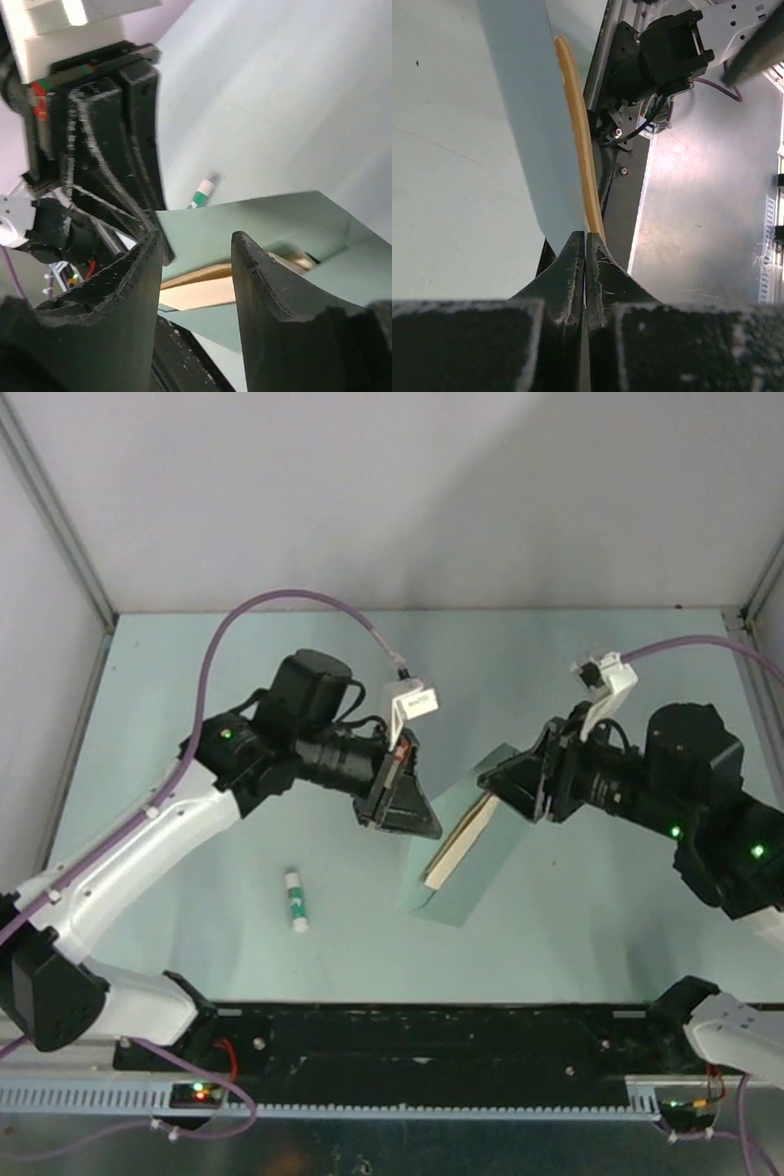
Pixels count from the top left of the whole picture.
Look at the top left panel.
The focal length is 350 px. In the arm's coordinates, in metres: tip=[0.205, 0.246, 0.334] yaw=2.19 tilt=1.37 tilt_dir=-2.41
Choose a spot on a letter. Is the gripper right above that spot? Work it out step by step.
Letter: at (207, 286)
Going straight down, the gripper lands at: (336, 320)
Offset right in the image ≈ -0.036 m
Offset up in the image ≈ -0.002 m
Image right, in the arm's axes = (cos(yaw), sin(yaw)) = (cos(2.19), sin(2.19)) = (-0.580, 0.814)
Image up, in the arm's axes = (-sin(yaw), cos(yaw)) = (-0.814, -0.580)
Move = offset right × image right + offset up × image up = -0.036 × (-0.580, 0.814) + (-0.002) × (-0.814, -0.580) = (0.023, -0.028) m
Goal = tip + move = (0.205, 0.246) + (0.023, -0.028) = (0.228, 0.218) m
Length of the move = √(0.023² + (-0.028)²) = 0.036 m
Lined up (within 0.02 m)? 0.036 ≥ 0.02, so no
